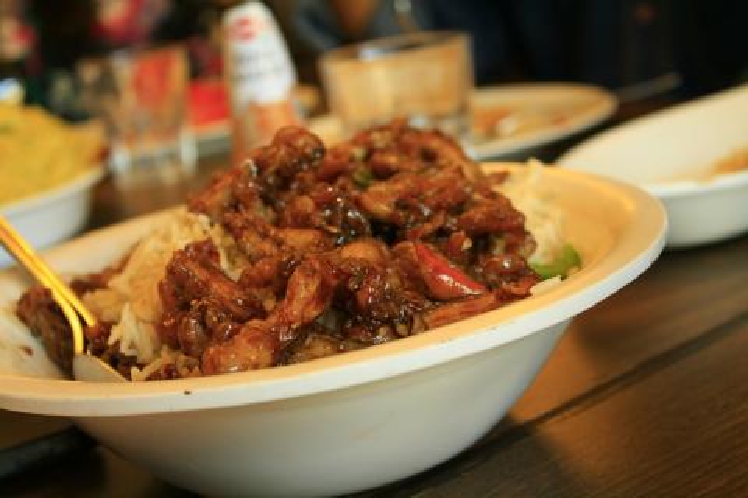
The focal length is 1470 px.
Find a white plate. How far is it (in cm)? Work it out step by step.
Location: (524, 111)
Endpoints: (315, 133), (614, 108)
Span in pixels = sqrt((614 - 315)**2 + (133 - 108)**2) = 300 px
Real span ~ 18.4 cm
Distance from the camera = focal length * real span / span in pixels = 1470 * 18.4 / 300 = 90.2 cm
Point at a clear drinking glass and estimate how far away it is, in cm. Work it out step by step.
Location: (401, 81)
Endpoints: (323, 83), (472, 78)
Span in pixels = sqrt((472 - 323)**2 + (83 - 78)**2) = 149 px
Real span ~ 8.4 cm
Distance from the camera = focal length * real span / span in pixels = 1470 * 8.4 / 149 = 82.9 cm
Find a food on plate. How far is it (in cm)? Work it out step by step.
Location: (317, 257)
Endpoints: (31, 327), (546, 206)
Span in pixels = sqrt((546 - 31)**2 + (327 - 206)**2) = 529 px
Real span ~ 17.7 cm
Distance from the camera = focal length * real span / span in pixels = 1470 * 17.7 / 529 = 49.2 cm
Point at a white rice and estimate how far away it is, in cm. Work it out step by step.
Location: (186, 226)
Endpoints: (88, 305), (550, 207)
Span in pixels = sqrt((550 - 88)**2 + (305 - 207)**2) = 472 px
Real span ~ 16.7 cm
Distance from the camera = focal length * real span / span in pixels = 1470 * 16.7 / 472 = 52.0 cm
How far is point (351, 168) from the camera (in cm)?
52.8
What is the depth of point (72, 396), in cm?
42.6
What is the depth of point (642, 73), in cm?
120.3
